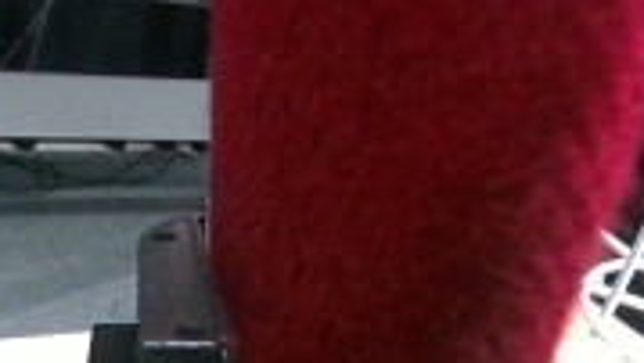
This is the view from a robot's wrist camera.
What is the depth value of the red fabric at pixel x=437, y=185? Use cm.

The camera is 5.4 cm from the red fabric at pixel x=437, y=185.

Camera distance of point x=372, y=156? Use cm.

Roughly 5.6 cm.

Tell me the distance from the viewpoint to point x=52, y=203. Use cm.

Maybe 180.9 cm.

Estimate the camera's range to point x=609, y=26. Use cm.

It's about 4.9 cm away.

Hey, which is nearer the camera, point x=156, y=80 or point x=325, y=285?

The nearer one is point x=325, y=285.

